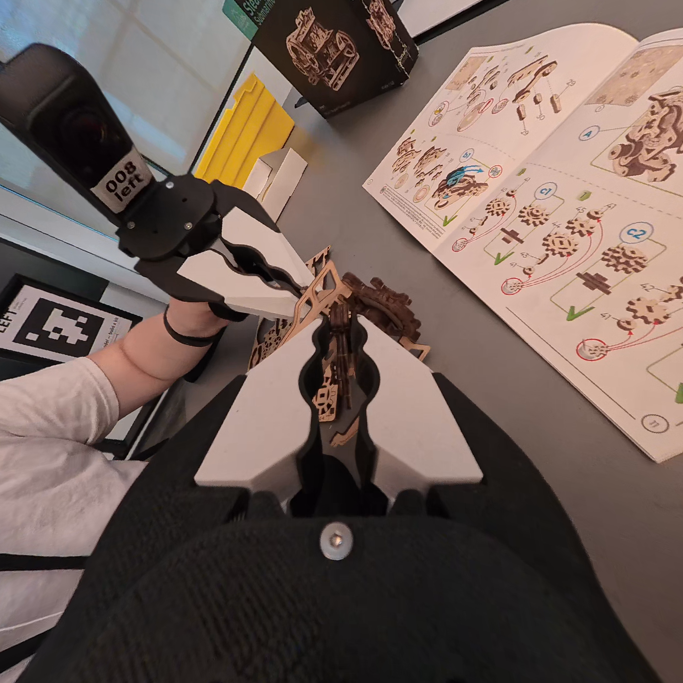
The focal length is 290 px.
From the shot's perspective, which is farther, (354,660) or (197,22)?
(197,22)

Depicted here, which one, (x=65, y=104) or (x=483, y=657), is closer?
(x=483, y=657)

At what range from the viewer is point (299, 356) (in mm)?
103

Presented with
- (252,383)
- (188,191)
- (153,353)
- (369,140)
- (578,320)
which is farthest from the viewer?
(153,353)

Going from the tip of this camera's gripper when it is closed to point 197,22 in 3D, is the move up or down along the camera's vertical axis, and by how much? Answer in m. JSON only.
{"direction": "up", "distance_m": 2.377}

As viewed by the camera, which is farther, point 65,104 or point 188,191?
point 188,191

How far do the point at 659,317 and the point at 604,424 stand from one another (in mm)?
46

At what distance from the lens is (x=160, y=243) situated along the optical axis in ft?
0.629

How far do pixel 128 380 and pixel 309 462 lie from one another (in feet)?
1.426

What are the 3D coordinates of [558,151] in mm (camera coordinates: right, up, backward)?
(119, 104, -157)

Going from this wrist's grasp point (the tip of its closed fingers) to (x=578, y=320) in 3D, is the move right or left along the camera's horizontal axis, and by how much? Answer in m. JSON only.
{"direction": "right", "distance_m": 0.106}

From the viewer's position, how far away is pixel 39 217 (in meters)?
2.129

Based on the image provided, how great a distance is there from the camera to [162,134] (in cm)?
231.2

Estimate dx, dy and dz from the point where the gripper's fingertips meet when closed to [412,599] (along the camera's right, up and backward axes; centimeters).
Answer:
(1.2, -5.2, 11.0)

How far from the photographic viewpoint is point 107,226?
2.381 m

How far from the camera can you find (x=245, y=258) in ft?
0.681

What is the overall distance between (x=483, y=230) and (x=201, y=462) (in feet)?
0.612

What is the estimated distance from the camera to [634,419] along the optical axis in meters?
0.104

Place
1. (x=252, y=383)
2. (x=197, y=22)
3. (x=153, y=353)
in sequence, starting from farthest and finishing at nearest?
(x=197, y=22), (x=153, y=353), (x=252, y=383)

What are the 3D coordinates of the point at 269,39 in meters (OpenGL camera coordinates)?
(-0.089, 0.374, -0.355)

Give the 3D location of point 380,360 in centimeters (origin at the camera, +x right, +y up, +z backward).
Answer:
(1.4, -0.7, -10.1)

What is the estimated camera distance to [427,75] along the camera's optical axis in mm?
287

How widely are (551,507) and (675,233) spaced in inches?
5.11

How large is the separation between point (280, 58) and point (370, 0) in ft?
0.537

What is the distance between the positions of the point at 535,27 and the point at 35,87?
1.001 feet

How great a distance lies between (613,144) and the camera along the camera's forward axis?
139mm

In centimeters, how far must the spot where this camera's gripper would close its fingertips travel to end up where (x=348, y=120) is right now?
37.9
